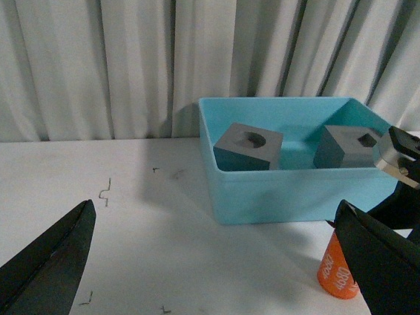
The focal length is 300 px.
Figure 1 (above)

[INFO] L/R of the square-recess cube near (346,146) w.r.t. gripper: right
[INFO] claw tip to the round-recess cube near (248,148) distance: 36.5 cm
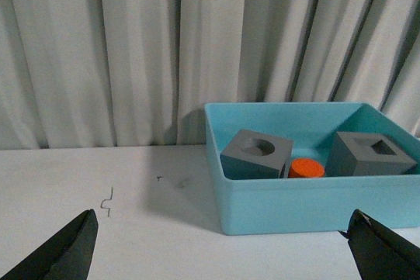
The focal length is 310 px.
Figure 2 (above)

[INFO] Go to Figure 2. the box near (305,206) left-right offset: right by 14.4 cm
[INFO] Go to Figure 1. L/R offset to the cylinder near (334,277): right by 16.0 cm
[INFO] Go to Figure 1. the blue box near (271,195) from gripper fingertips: 31.8 cm
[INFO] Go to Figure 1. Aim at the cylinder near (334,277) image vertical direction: down
